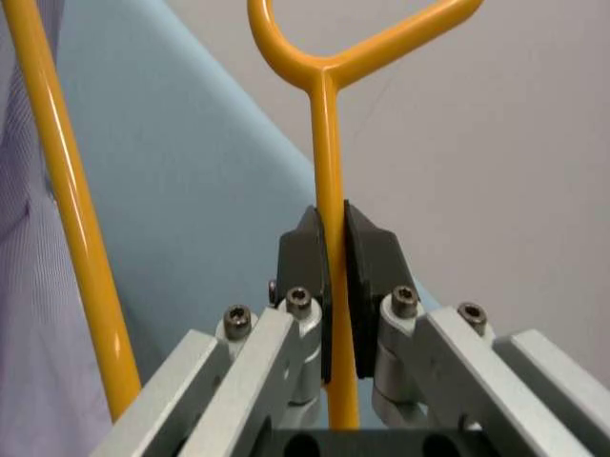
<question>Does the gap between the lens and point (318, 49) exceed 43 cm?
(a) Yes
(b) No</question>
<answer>(a) Yes</answer>
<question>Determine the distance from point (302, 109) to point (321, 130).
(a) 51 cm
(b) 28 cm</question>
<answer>(a) 51 cm</answer>
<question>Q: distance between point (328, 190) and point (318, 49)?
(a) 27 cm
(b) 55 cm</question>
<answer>(b) 55 cm</answer>
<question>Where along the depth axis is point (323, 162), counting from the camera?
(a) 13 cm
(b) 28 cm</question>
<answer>(a) 13 cm</answer>
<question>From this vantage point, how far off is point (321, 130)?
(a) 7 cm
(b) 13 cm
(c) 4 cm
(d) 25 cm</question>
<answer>(b) 13 cm</answer>
